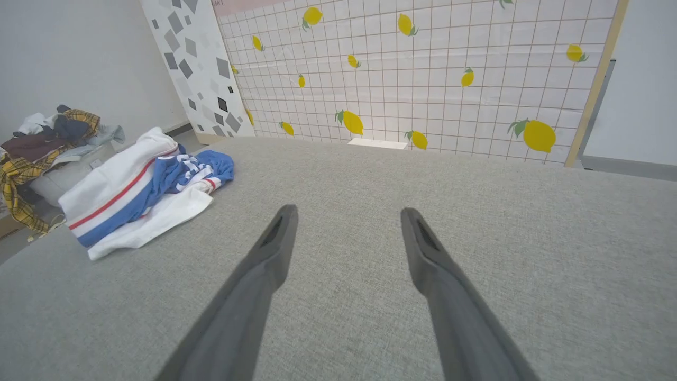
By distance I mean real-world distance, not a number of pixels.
The segment joining point (262, 103) and point (366, 127) has a length of 50.9 centimetres.
From the lens, point (158, 20) is about 120.5 centimetres away.
The segment joining point (177, 166) and point (171, 188) has a length of 2.9 centimetres.
The camera sees point (177, 166) at a depth of 33.5 centimetres.
Point (366, 127) has a depth from the camera of 96.9 centimetres.
